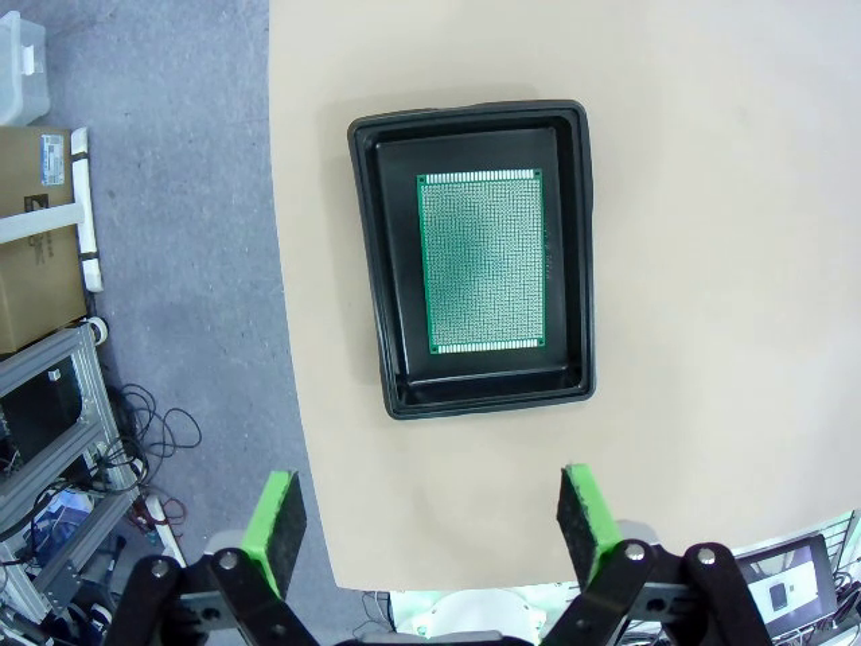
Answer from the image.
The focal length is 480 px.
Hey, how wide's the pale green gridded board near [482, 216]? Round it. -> 0.08 meters
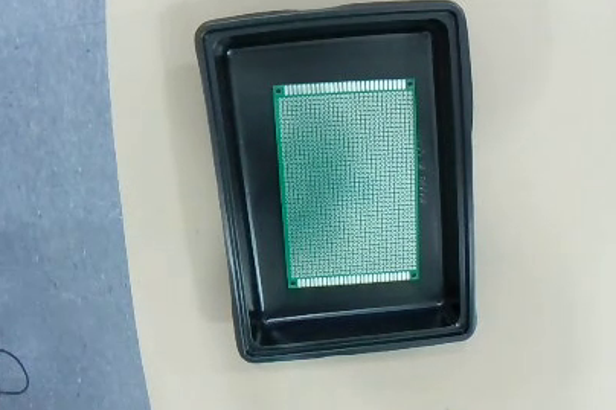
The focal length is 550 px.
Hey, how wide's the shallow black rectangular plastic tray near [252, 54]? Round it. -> 0.13 meters
